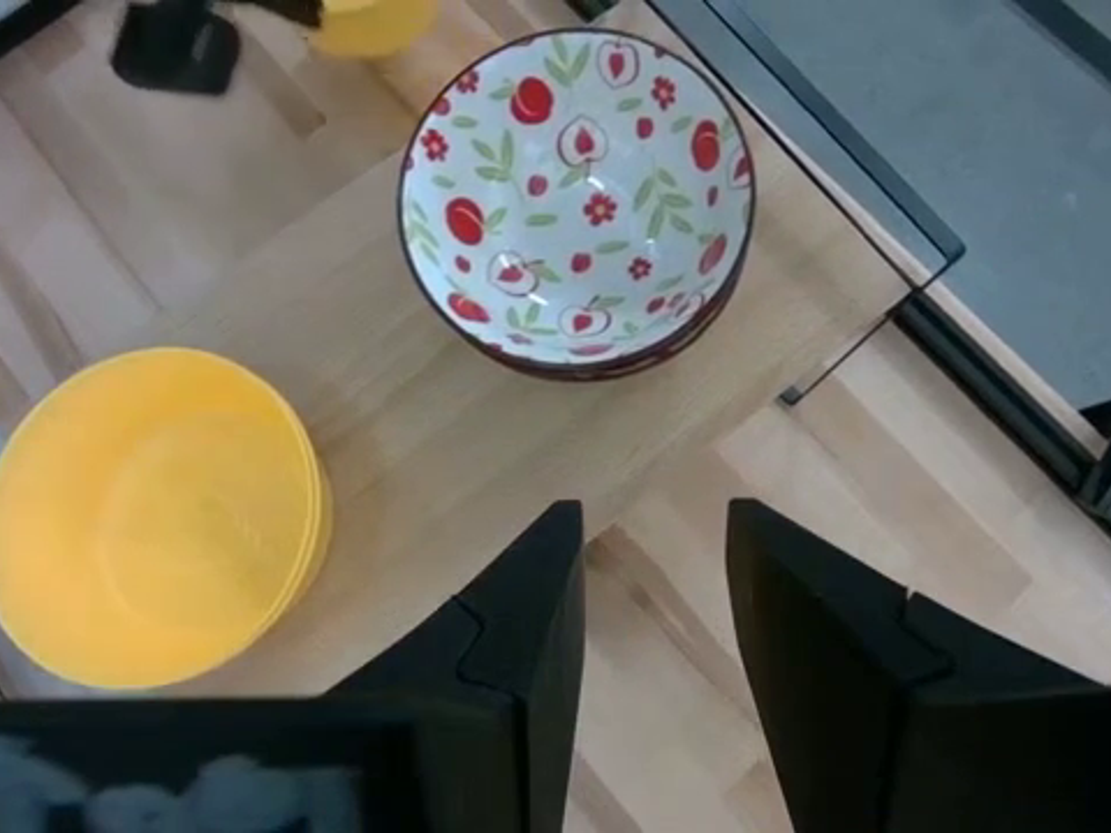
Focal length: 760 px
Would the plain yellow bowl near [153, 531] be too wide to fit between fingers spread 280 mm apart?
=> No
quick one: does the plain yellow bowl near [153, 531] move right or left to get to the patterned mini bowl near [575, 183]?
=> Right
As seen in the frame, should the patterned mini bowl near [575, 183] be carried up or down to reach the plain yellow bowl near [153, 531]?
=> Down
